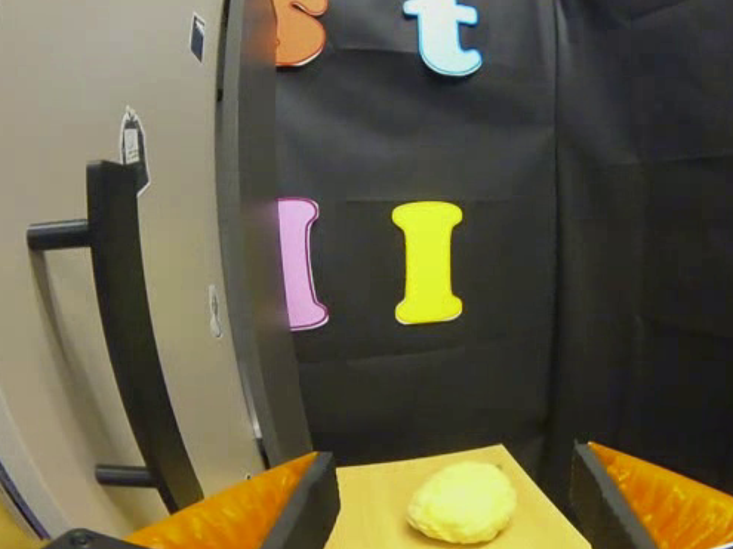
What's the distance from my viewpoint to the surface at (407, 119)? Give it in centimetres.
91.5 cm
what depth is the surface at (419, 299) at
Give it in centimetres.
97.8 cm
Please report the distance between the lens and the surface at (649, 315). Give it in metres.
0.748 m
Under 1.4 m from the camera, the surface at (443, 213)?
yes
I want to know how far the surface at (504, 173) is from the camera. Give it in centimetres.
96.7 cm
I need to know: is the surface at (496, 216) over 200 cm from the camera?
no
